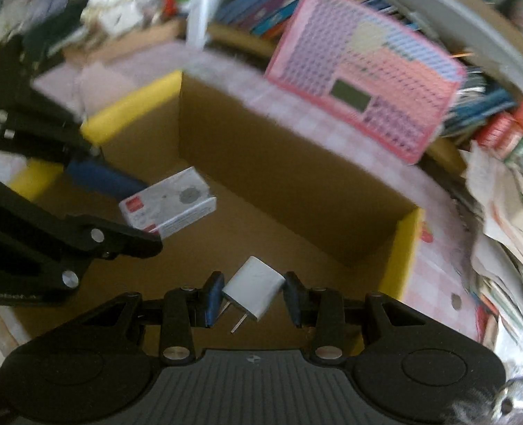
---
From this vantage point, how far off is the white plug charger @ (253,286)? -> 0.126 m
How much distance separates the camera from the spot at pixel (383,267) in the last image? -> 0.165 m
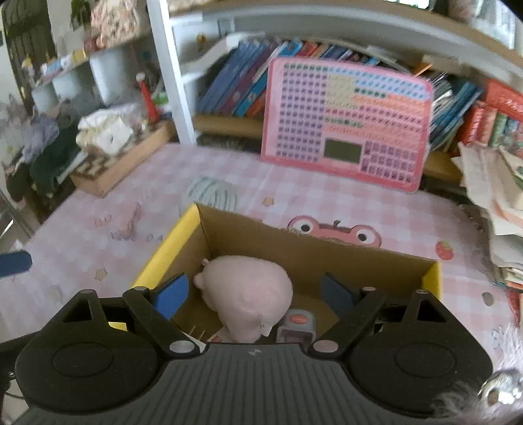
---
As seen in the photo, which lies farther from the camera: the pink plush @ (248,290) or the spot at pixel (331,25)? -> The spot at pixel (331,25)
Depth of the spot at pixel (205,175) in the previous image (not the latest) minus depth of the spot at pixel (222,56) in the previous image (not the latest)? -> -0.210 m
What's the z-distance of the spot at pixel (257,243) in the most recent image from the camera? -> 0.237 m
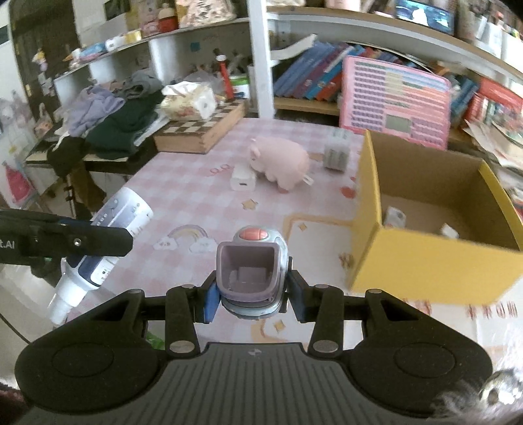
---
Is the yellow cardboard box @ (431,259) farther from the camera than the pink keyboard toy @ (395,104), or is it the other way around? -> The pink keyboard toy
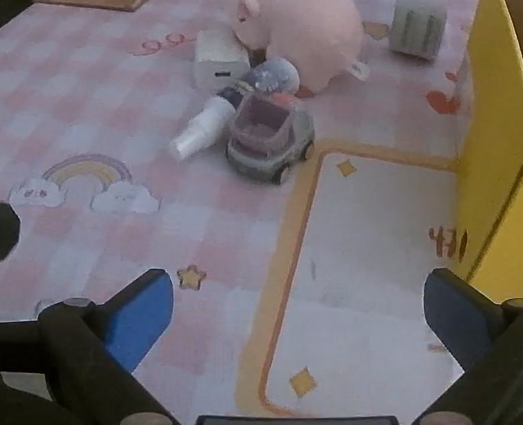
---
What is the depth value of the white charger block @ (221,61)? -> 0.384 m
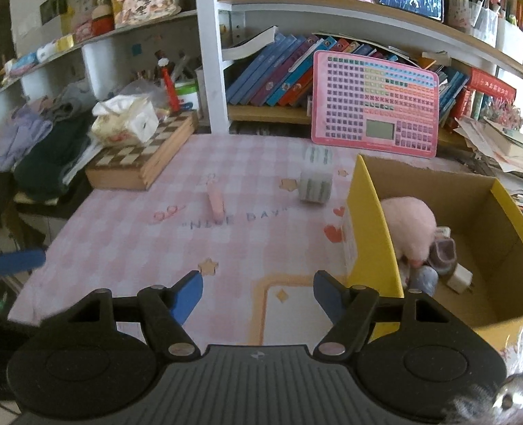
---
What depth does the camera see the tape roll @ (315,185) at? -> 0.347 m
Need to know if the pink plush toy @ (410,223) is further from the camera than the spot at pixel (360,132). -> No
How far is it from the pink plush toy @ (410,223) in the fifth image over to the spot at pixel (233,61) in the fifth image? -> 0.545 m
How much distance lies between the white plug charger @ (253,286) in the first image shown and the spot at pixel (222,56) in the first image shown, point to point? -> 0.545 m
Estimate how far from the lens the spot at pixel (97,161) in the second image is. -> 0.490 m
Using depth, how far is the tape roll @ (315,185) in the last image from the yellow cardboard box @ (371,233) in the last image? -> 0.143 m
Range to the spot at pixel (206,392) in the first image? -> 0.042 m
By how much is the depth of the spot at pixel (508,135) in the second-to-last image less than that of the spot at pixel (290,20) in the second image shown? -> 0.254 m
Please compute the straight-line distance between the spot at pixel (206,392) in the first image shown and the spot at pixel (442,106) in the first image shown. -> 0.481 m
